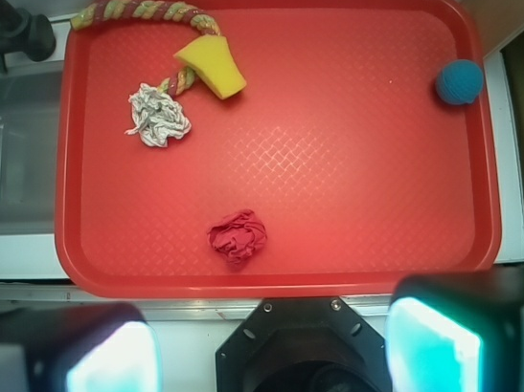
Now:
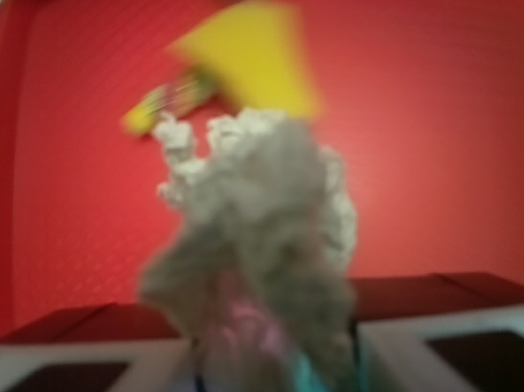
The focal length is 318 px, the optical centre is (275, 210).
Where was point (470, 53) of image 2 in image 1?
[351, 50]
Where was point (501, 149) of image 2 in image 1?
[369, 102]
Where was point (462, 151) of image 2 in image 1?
[345, 103]
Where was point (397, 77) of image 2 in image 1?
[308, 65]
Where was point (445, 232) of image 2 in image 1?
[337, 147]
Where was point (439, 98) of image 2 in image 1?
[332, 76]
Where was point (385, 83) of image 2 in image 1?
[302, 68]
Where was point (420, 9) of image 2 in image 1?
[322, 27]
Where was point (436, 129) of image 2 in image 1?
[330, 92]
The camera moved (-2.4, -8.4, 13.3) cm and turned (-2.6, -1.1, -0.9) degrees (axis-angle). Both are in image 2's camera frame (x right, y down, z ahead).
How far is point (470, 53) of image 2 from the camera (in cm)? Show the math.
In image 1: (351, 50)
Lens distortion: too large to triangulate
Estimated depth: about 16.4 cm
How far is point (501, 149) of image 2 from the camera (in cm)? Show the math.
In image 1: (369, 102)
Lens distortion: too large to triangulate
Estimated depth: about 16.4 cm
